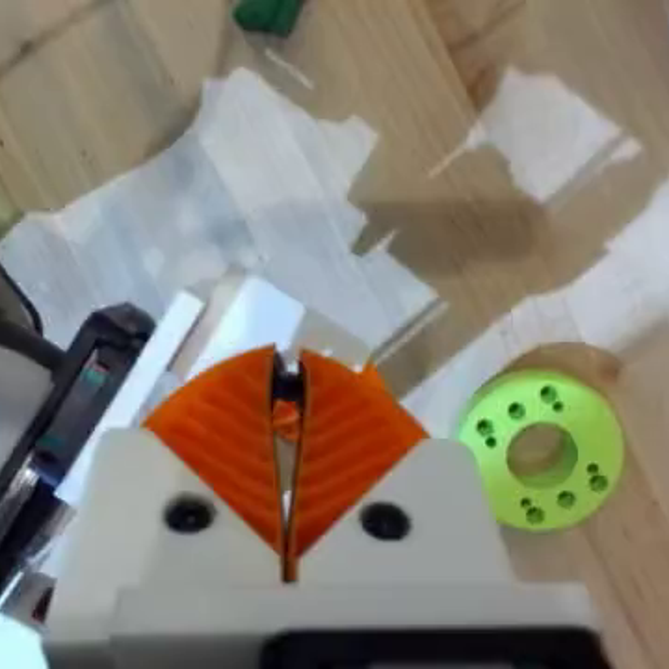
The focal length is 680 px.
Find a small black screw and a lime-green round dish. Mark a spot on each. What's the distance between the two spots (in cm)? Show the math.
Small black screw: at (383, 519), depth ≈ 11.8 cm
Lime-green round dish: at (541, 500), depth ≈ 37.3 cm
Difference in the image plane ≈ 14.5 cm
Depth difference = 37.3 − 11.8 = 25.5 cm
Straight-line distance = √(difference in the image plane² + depth difference²) = √(14.5² + 25.5²) = 29.3 cm
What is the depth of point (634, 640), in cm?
40.4
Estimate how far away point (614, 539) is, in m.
0.40
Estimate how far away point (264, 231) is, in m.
0.38
